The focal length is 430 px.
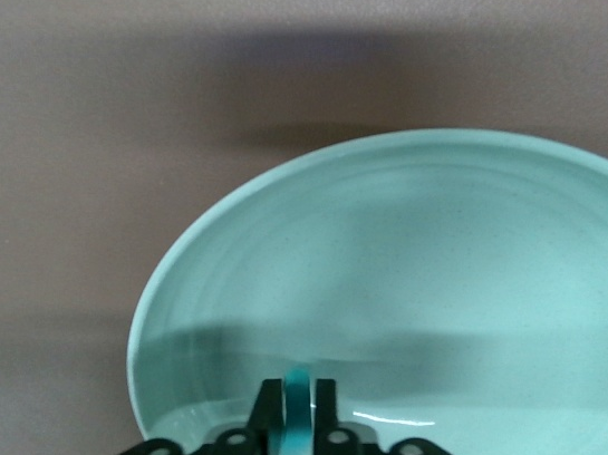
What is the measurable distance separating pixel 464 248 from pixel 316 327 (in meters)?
0.059

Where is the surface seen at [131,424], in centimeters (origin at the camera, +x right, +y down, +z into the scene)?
(-7.8, 8.9, 19.4)

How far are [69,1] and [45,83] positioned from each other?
0.025 m

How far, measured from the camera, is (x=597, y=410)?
153mm

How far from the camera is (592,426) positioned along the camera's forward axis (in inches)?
6.11

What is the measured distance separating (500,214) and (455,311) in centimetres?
3.8

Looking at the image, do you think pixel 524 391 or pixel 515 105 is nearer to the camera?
pixel 515 105

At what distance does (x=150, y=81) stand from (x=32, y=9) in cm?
3.5

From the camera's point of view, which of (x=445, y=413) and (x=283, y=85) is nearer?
(x=283, y=85)

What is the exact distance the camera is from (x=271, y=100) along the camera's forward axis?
0.127 m

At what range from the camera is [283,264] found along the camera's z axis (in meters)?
0.145

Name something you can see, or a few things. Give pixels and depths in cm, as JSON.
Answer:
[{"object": "green plate", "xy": [433, 260], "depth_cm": 13.9}]

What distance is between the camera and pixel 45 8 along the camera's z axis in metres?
0.123

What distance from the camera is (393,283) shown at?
144 millimetres

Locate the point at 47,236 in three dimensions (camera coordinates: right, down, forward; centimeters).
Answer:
(-9.0, 0.3, 15.6)

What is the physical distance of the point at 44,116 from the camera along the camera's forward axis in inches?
5.38

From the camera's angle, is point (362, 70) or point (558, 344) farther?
point (558, 344)

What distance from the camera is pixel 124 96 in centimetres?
13.1
